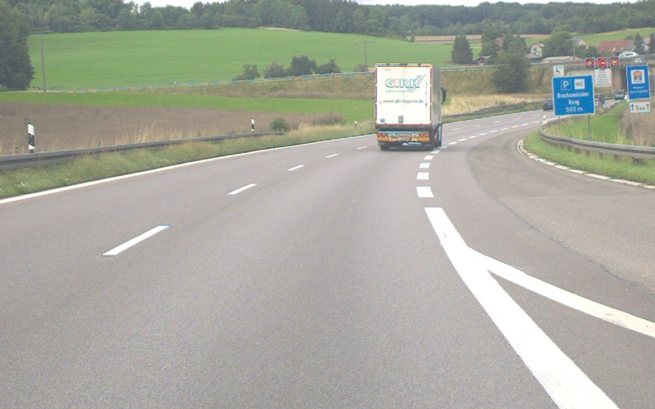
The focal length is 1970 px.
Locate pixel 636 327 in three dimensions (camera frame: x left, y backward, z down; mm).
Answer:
(-2293, -14613, 907)

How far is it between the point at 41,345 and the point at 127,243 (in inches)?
412

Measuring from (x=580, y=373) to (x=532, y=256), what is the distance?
10032 millimetres

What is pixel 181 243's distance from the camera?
23.7 m

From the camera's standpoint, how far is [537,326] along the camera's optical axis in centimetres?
1464

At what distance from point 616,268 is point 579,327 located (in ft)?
17.9

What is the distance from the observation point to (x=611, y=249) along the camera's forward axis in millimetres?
23228

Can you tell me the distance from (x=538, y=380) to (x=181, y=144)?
173ft

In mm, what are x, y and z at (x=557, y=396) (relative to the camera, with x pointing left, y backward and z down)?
(-1275, -10922, 1055)

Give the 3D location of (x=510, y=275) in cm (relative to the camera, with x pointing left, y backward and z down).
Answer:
(-178, -1918, 69)

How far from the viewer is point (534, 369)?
39.4 feet

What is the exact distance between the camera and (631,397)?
10.9m

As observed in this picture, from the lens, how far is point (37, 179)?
4007cm

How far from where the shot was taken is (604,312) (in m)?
15.7

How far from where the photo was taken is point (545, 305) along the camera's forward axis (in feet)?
53.7

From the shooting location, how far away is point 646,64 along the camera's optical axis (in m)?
52.3
